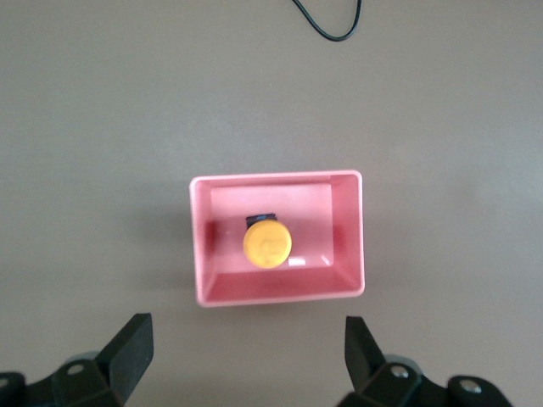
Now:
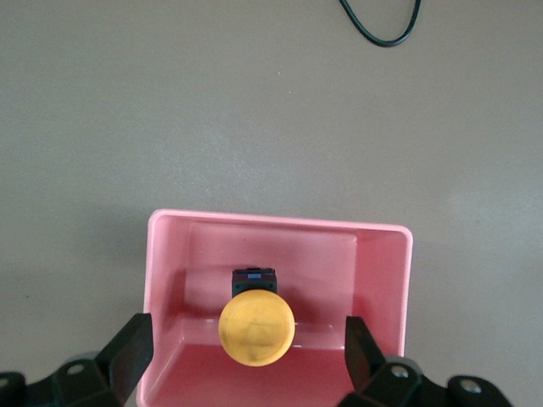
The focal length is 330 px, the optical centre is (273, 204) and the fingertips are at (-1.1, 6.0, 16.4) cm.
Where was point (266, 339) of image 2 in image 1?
[274, 250]
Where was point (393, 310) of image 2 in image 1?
[355, 232]
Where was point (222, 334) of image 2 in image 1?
[246, 250]
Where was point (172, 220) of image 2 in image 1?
[203, 184]
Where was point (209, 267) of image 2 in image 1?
[230, 218]
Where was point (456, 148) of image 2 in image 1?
[397, 112]
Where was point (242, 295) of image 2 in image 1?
[255, 225]
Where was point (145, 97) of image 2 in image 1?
[164, 100]
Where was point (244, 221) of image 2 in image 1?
[251, 179]
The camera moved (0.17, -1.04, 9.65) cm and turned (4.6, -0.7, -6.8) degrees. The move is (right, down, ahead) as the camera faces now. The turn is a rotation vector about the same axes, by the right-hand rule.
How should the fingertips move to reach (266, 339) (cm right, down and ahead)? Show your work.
Same point in image 1: (274, 250)
Lens distortion: small
Corrected for the turn = (274, 250) rotated by (-4.6, 0.7, 6.8) degrees = (271, 277)
Shift in y = 277 − 339 = -62 px
Pixels from centre = 277 − 204 = 73 px
Depth = (focal length × move down − pixels from centre × move ahead) ÷ shift = (330 × (-1.04) − 73 × 9.65) ÷ (-62) = (-343.2 − 704.45) ÷ (-62) = -1047.65 ÷ (-62) = 16.9 cm
Right of the camera = (x − centre x) × depth ÷ focal length = (266 − 273) × 16.9 ÷ 330 = -0.4 cm
Down from the camera = (y − centre y) × depth ÷ focal length = (339 − 204) × 16.9 ÷ 330 = 6.9 cm
Offset = (right, down, depth) − fingertips = (-0.4, 6.9, 16.9) − (-1.1, 6.0, 16.4) = (0.7, 0.9, 0.5) cm
Would the fingertips close on that exact spot? maybe
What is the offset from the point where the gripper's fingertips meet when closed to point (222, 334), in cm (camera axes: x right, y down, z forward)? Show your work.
Same point in image 1: (246, 250)
Lens distortion: small
Corrected for the turn = (246, 250) rotated by (-4.6, 0.7, 6.8) degrees = (243, 274)
Shift in y = 274 − 334 = -60 px
Pixels from centre = 274 − 204 = 70 px
Depth = (focal length × move down − pixels from centre × move ahead) ÷ shift = (330 × (-1.04) − 70 × 9.65) ÷ (-60) = (-343.2 − 675.5) ÷ (-60) = -1018.7 ÷ (-60) = 17.0 cm
Right of the camera = (x − centre x) × depth ÷ focal length = (222 − 273) × 17.0 ÷ 330 = -2.6 cm
Down from the camera = (y − centre y) × depth ÷ focal length = (334 − 204) × 17.0 ÷ 330 = 6.7 cm
Offset = (right, down, depth) − fingertips = (-2.6, 6.7, 17.0) − (-1.1, 6.0, 16.4) = (-1.5, 0.7, 0.6) cm
Would the fingertips close on that exact spot? maybe
